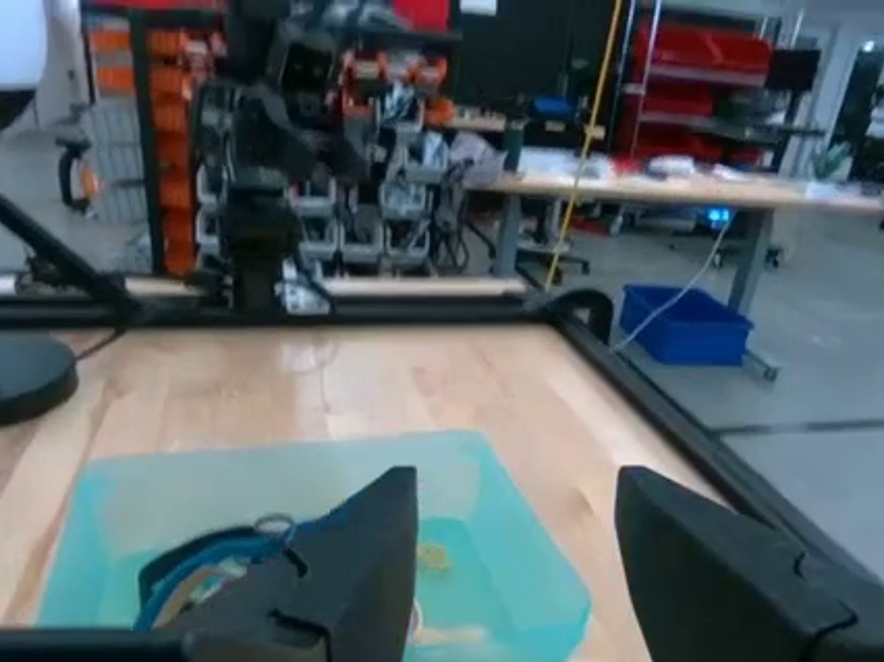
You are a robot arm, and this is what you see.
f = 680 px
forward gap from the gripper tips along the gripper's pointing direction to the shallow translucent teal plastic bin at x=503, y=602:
245 mm
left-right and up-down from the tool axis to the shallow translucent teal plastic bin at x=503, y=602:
right 21 mm, down 219 mm
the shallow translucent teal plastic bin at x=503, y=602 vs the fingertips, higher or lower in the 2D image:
lower
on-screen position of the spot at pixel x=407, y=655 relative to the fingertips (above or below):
below
